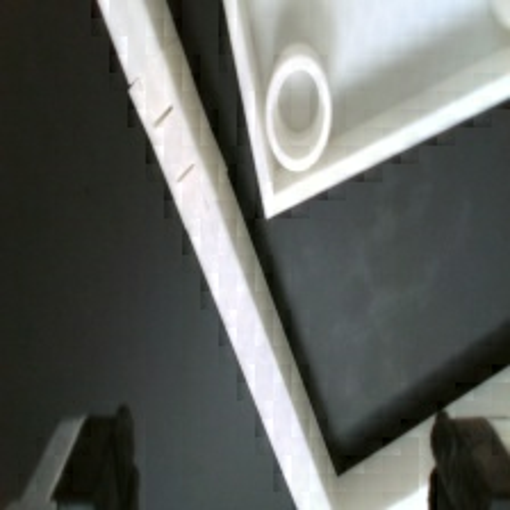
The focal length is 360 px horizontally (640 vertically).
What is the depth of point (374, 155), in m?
0.176
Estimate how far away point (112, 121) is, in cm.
21.8
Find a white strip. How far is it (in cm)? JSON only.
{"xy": [217, 251], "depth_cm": 20.0}
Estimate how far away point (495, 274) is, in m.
0.215
